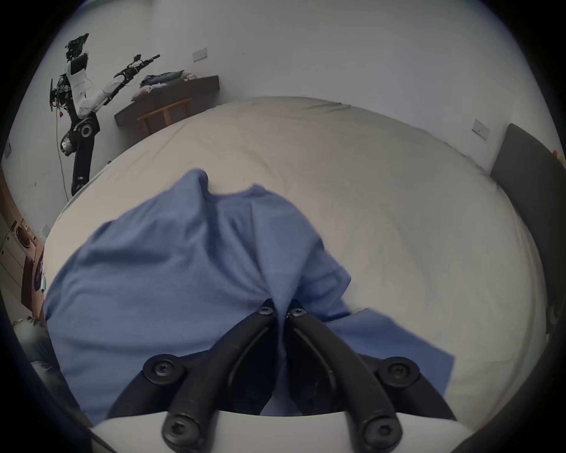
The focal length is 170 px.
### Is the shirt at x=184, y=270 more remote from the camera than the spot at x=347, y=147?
no

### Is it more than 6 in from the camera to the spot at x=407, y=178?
yes

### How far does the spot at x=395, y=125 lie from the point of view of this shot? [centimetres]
Approximately 62 cm.

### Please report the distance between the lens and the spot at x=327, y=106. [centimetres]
The camera is 72 cm from the spot at x=327, y=106.

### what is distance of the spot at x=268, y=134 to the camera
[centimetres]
It's 39 cm away.

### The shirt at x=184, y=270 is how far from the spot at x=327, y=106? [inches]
Best guess: 38 in.

